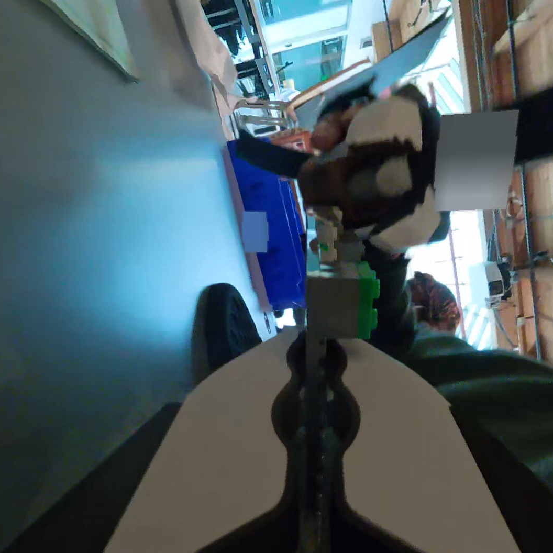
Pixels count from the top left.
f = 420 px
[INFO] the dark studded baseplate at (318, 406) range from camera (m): 0.12
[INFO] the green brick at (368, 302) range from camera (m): 0.10
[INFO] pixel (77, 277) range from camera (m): 0.19
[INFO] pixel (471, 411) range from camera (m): 0.29
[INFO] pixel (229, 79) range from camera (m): 0.59
